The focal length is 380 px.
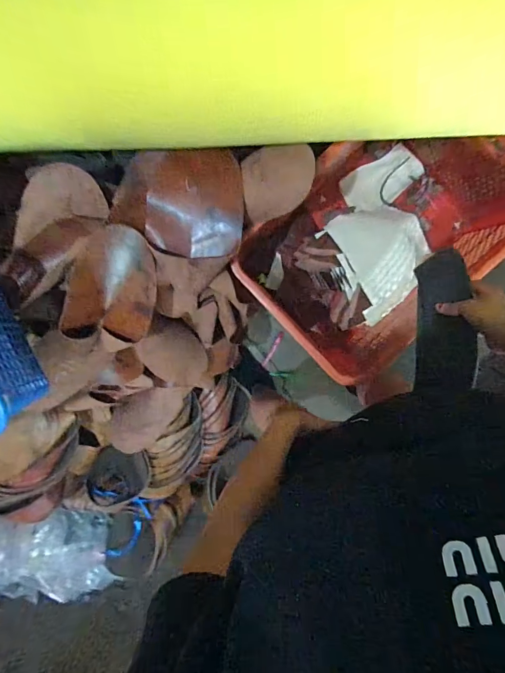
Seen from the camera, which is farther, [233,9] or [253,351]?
[253,351]

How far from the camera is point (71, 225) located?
64.0 centimetres

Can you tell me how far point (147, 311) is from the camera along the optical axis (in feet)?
2.351

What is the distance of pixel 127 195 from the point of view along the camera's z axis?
640 millimetres

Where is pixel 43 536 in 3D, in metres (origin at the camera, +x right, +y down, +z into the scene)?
(-0.626, 0.599, 1.152)

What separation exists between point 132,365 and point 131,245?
0.341 metres

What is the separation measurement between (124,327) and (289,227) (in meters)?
0.463

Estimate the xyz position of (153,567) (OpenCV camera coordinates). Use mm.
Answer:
(-293, 680, 1132)

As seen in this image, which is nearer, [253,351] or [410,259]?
[410,259]

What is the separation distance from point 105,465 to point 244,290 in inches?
28.18

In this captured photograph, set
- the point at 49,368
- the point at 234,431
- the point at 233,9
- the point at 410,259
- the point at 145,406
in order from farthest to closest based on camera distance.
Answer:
the point at 234,431 > the point at 145,406 > the point at 410,259 > the point at 49,368 > the point at 233,9

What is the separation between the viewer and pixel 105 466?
3.573ft

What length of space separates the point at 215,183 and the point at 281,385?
30.32 inches

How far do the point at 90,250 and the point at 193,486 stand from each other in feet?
2.774

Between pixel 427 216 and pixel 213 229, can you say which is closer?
pixel 213 229

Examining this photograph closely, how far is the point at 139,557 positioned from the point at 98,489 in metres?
0.239

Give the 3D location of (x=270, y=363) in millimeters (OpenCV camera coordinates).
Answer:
(59, 90, 1275)

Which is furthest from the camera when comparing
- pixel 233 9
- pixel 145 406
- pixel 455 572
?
pixel 145 406

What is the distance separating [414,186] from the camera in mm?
936

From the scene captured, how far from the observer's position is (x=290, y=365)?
125.3 cm

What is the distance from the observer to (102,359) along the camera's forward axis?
0.821 m

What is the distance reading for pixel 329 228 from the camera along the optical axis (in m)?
0.859

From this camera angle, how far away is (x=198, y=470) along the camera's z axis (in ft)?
3.750
